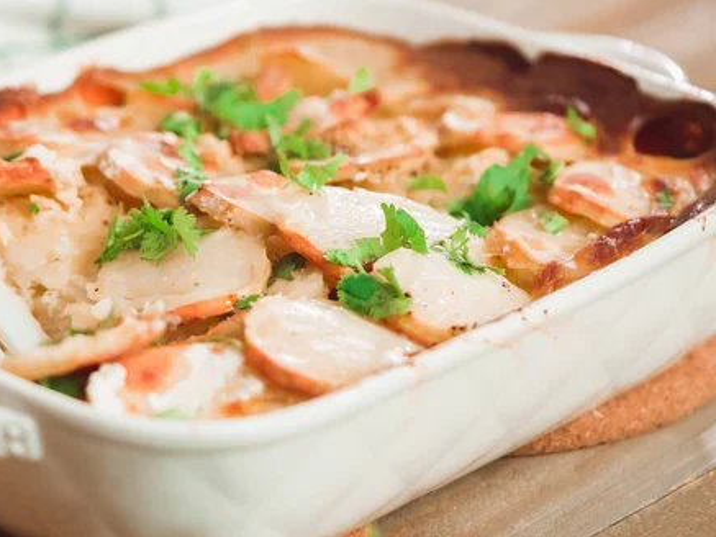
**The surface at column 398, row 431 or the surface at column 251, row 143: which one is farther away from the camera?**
surface at column 251, row 143

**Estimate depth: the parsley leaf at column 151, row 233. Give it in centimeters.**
66.7

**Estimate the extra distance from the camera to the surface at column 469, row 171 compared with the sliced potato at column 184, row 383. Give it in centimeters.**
18.9

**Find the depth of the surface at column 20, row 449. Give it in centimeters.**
55.5

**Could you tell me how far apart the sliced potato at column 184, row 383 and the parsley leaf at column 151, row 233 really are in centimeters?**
10.1

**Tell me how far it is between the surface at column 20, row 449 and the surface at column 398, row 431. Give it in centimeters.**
12.2

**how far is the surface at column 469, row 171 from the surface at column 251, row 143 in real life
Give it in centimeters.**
9.7

